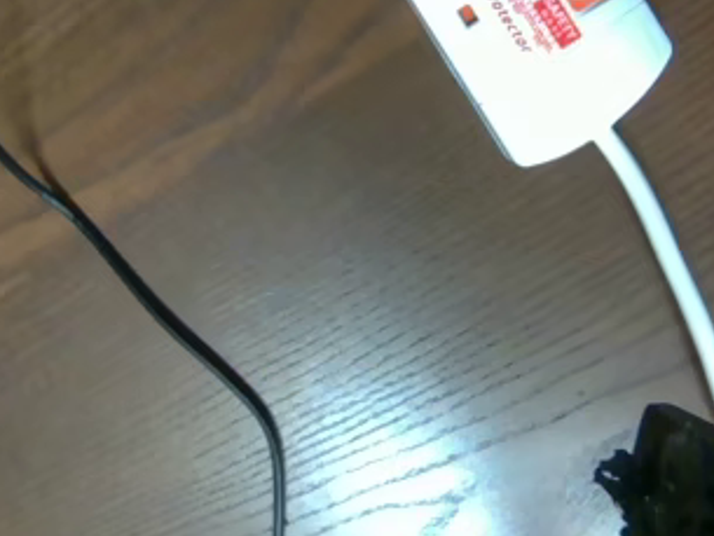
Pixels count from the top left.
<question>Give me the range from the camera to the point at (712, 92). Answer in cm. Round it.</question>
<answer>30 centimeters</answer>
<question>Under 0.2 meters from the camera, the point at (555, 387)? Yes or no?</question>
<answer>no</answer>
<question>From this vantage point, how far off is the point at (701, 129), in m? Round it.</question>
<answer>0.30 meters</answer>
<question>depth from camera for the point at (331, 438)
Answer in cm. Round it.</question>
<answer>34 centimeters</answer>
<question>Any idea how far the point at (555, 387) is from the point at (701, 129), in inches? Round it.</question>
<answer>4 inches</answer>
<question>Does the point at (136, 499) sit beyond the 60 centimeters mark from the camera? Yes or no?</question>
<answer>no</answer>
